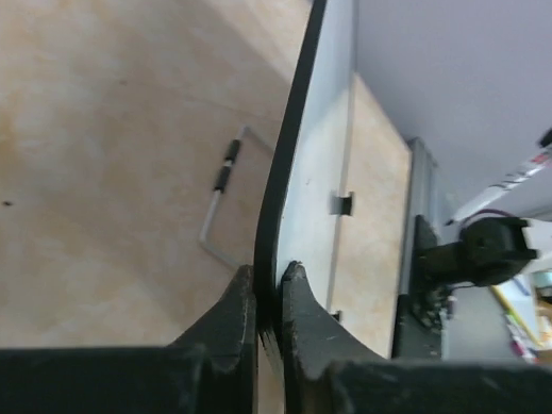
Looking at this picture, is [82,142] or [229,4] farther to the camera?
[229,4]

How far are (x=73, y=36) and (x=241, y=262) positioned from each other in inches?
8.73

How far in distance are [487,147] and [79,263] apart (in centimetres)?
81.5

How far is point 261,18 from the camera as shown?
52.6 cm

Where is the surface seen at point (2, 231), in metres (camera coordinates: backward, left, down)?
(-0.232, 0.156, 0.014)

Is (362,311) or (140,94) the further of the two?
(362,311)

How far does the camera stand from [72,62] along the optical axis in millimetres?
302

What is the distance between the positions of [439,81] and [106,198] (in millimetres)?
678

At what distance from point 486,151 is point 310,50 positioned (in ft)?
2.681

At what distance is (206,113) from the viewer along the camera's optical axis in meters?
0.395

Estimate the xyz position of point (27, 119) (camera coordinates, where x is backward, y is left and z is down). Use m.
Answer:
(-0.262, 0.159, -0.056)

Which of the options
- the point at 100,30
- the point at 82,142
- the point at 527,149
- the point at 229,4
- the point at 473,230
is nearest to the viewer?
the point at 82,142

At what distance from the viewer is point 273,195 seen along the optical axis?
4.55 inches

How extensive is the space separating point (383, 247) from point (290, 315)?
0.530 m

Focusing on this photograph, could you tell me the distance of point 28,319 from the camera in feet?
0.745

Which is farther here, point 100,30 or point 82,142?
point 100,30

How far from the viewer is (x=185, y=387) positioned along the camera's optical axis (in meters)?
0.034

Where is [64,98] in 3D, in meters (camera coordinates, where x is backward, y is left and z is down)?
(-0.288, 0.148, -0.076)

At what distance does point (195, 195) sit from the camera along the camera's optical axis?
0.353 metres

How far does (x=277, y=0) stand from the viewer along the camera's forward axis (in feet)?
1.890

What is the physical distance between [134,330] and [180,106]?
198 millimetres

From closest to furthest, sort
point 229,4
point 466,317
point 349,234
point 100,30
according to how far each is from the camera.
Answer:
point 100,30 < point 229,4 < point 349,234 < point 466,317

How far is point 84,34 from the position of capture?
317 millimetres
